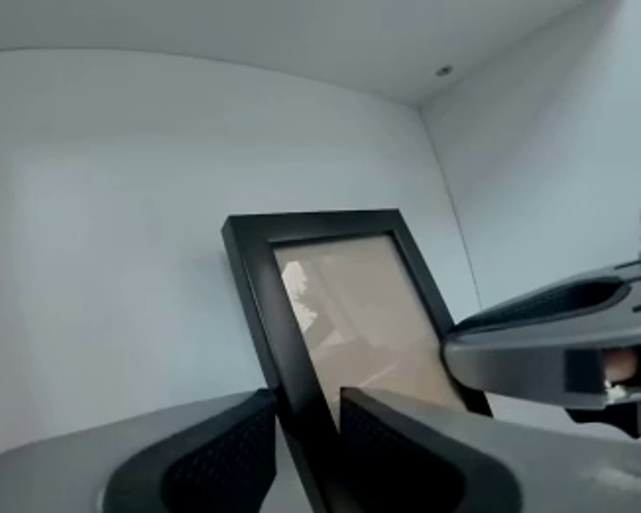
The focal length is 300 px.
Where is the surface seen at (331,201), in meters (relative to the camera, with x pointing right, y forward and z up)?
(0.007, 0.194, 0.037)

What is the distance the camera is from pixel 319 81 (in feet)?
0.702

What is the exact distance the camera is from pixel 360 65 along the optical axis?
0.207m

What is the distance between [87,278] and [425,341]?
166 millimetres

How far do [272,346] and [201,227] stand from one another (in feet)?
0.233

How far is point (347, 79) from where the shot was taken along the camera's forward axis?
220 millimetres

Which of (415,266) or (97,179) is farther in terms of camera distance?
(415,266)

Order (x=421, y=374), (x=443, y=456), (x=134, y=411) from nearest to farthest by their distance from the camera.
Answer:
(x=443, y=456) < (x=134, y=411) < (x=421, y=374)

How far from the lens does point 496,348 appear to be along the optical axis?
0.113m

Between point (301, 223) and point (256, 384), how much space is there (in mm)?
84

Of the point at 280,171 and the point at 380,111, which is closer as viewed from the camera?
the point at 280,171

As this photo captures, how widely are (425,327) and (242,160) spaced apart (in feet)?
0.456

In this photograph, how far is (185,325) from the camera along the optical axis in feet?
0.426

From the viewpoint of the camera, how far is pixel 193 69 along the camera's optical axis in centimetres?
15.5

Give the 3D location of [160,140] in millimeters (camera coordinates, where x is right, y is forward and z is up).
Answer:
(-85, 139, 61)

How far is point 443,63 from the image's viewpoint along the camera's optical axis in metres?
0.221

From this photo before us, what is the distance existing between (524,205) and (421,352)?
181 mm

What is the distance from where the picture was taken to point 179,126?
5.74 inches

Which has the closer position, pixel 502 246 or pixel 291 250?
pixel 291 250

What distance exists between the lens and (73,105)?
0.376 ft

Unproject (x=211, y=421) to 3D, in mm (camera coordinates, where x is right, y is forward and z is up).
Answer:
(-33, 82, -51)

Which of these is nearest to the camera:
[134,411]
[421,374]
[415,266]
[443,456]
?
[443,456]

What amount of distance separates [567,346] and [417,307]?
77mm
